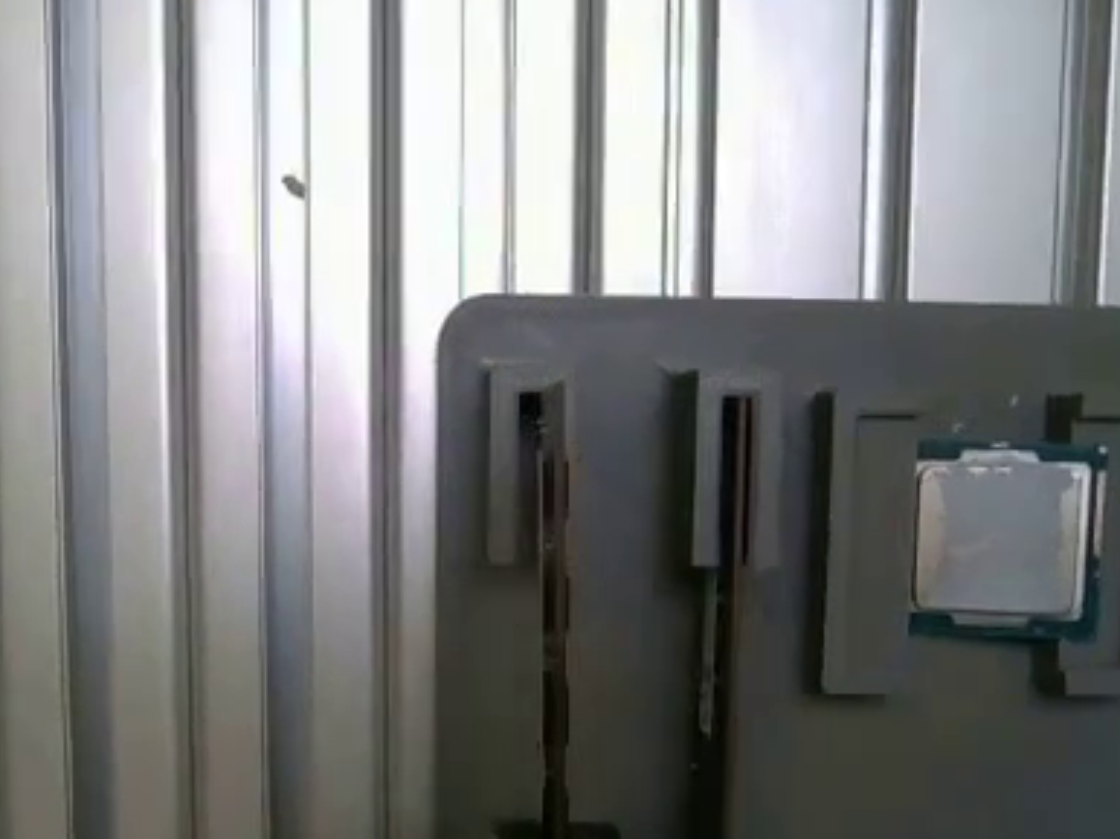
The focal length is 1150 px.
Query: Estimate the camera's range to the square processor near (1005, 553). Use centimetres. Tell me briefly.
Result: Measured from the camera, the square processor near (1005, 553) is 21.5 centimetres away.
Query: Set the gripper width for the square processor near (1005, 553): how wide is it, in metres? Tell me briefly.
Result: The real-world width of the square processor near (1005, 553) is close to 0.033 metres.
